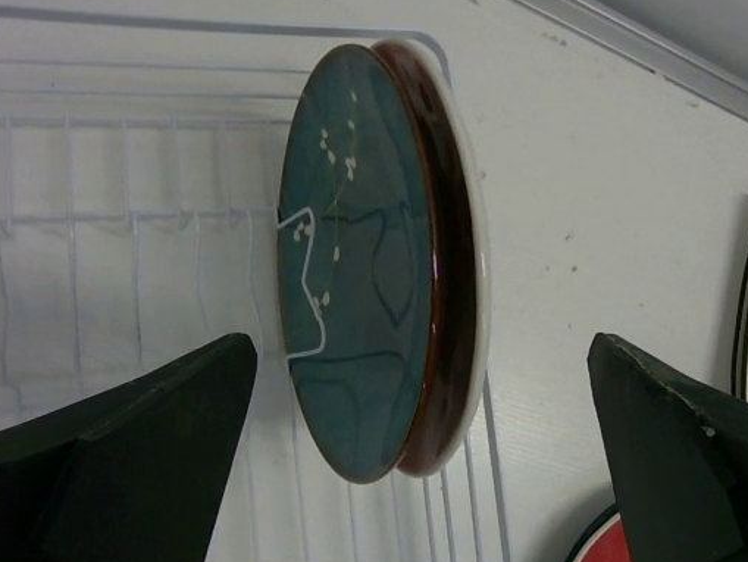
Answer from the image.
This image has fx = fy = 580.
What advance is still needed to bring the fingertips level with the dish rack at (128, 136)?
22.8 cm
Align with the dish rack: left or right?
left
